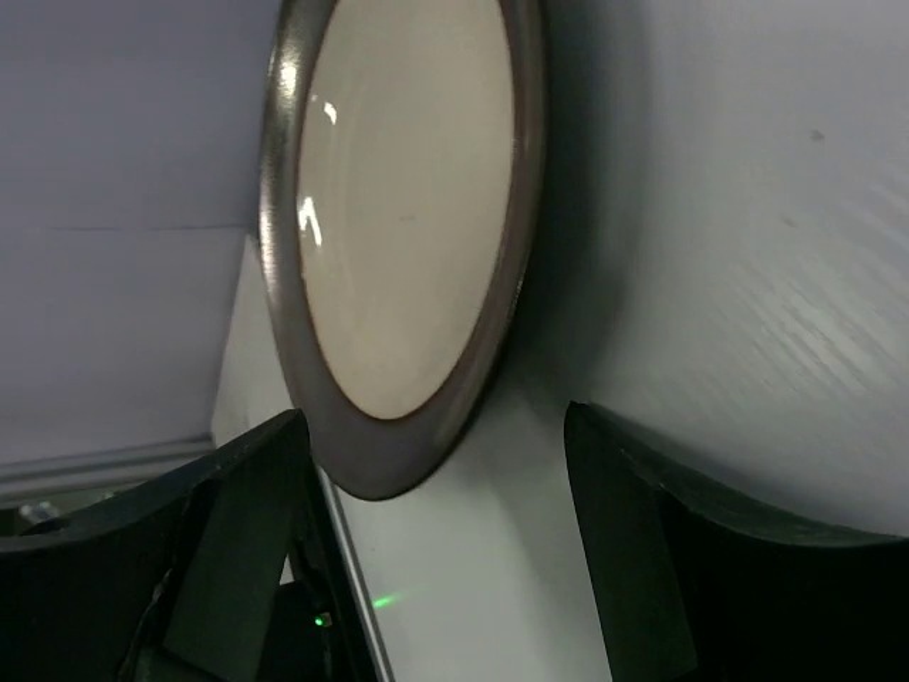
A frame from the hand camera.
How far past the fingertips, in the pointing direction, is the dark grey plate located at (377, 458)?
about 1.6 centimetres
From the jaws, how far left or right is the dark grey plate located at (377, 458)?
2.3 centimetres to the left
